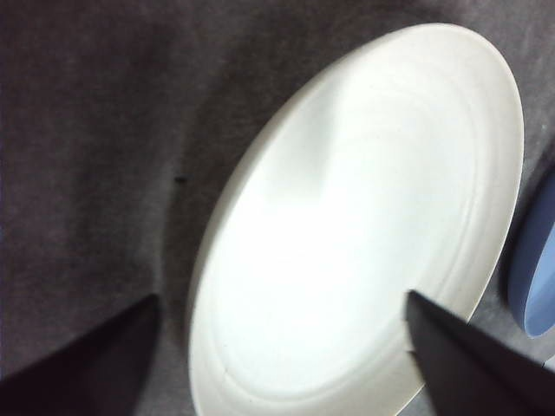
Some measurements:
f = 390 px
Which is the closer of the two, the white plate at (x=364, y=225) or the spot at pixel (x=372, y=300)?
The white plate at (x=364, y=225)

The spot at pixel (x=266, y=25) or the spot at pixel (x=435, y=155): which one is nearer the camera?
The spot at pixel (x=266, y=25)

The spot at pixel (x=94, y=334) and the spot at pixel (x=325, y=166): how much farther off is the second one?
2.2 in

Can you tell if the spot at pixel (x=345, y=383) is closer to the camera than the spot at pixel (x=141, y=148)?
Nope

